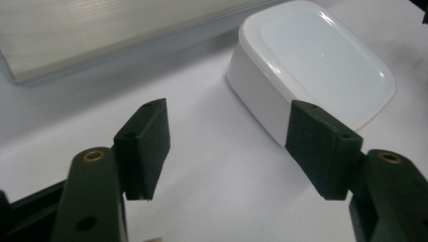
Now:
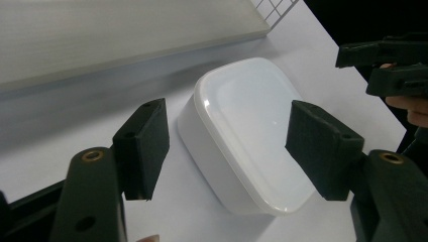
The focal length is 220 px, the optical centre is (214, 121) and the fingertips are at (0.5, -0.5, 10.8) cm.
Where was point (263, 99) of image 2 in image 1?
[308, 35]
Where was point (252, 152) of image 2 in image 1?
[302, 79]
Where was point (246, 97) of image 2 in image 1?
[290, 34]
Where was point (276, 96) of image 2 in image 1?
[320, 31]
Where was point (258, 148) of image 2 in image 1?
[308, 77]
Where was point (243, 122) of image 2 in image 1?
[290, 55]
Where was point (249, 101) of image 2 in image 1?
[294, 37]
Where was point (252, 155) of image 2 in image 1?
[303, 82]
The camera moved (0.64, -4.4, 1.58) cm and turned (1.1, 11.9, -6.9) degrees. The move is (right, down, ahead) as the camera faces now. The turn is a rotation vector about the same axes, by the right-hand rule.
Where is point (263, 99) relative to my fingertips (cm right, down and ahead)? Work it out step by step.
Same point in image 1: (308, 35)
Lens distortion: small
Corrected for the turn = (308, 35) rotated by (-1.1, -11.9, 6.9) degrees = (266, 54)
Shift in y = 54 - 99 = -45 px
Pixels from centre = 54 - 121 = -67 px
Depth = (focal length × move down - pixels from centre × move ahead) / shift = (220 × (-4.4) - (-67) × 1.58) / (-45) = (-968 - (-105.86)) / (-45) = -862.14 / (-45) = 19.2 cm
Right of the camera = (x - centre x) × depth / focal length = (263 - 214) × 19.2 / 220 = 4.3 cm
Down from the camera = (y - centre y) × depth / focal length = (99 - 121) × 19.2 / 220 = -1.9 cm
Offset = (right, down, depth) - fingertips = (4.3, -1.9, 19.2) - (0.5, -0.5, 10.8) = (3.8, -1.4, 8.4) cm
Would the fingertips close on that exact spot? no
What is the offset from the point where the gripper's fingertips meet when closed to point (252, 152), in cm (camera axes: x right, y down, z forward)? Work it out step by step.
Same point in image 1: (302, 79)
Lens distortion: small
Corrected for the turn = (302, 79) rotated by (-1.1, -11.9, 6.9) degrees = (256, 93)
Shift in y = 93 - 152 = -59 px
Pixels from centre = 93 - 121 = -28 px
Depth = (focal length × move down - pixels from centre × move ahead) / shift = (220 × (-4.4) - (-28) × 1.58) / (-59) = (-968 - (-44.24)) / (-59) = -923.76 / (-59) = 15.7 cm
Right of the camera = (x - centre x) × depth / focal length = (252 - 214) × 15.7 / 220 = 2.7 cm
Down from the camera = (y - centre y) × depth / focal length = (152 - 121) × 15.7 / 220 = 2.2 cm
Offset = (right, down, depth) - fingertips = (2.7, 2.2, 15.7) - (0.5, -0.5, 10.8) = (2.2, 2.7, 4.9) cm
Would the fingertips close on that exact spot? no
